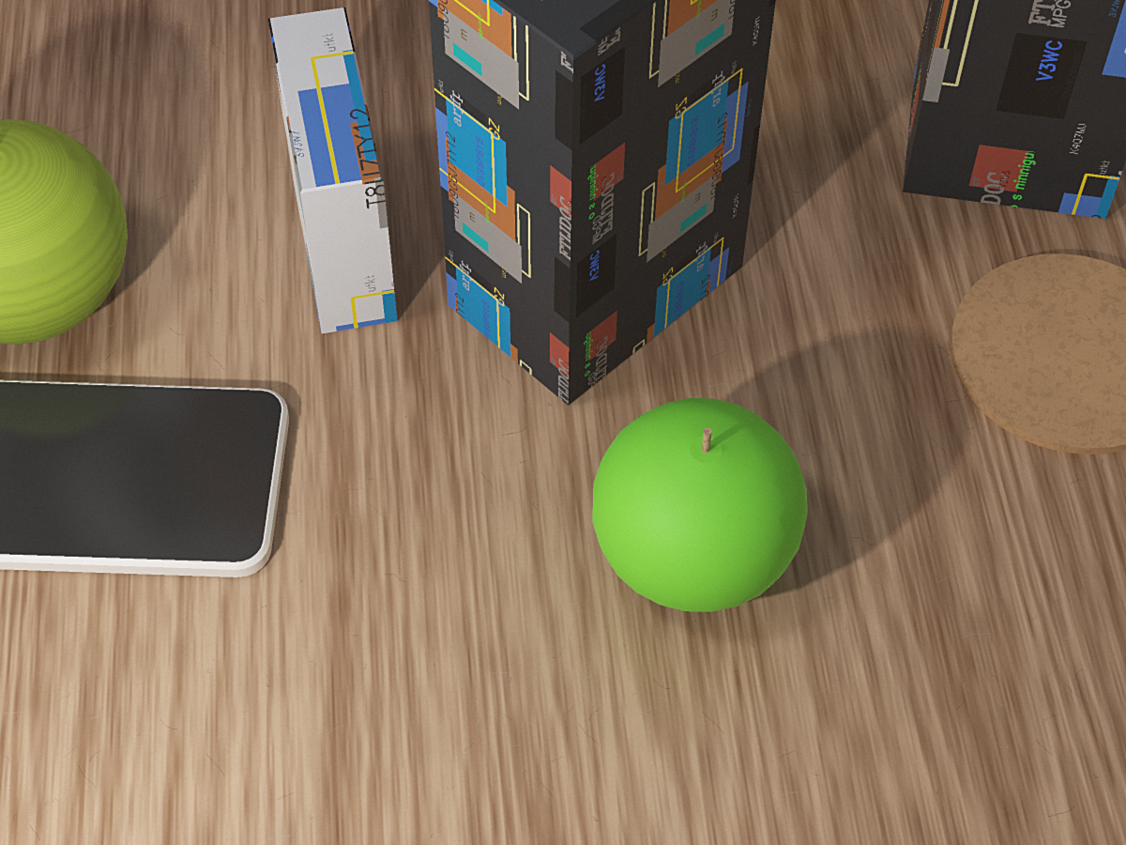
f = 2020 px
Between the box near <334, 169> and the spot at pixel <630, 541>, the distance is six inches.
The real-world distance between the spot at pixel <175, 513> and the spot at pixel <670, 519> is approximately seven inches.
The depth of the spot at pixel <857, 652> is twenty-six inches.
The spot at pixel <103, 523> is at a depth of twenty-seven inches.
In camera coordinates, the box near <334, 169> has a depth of twenty-seven inches.
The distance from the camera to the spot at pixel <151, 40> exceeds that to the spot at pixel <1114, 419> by four inches.
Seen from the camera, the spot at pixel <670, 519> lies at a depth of twenty-five inches.
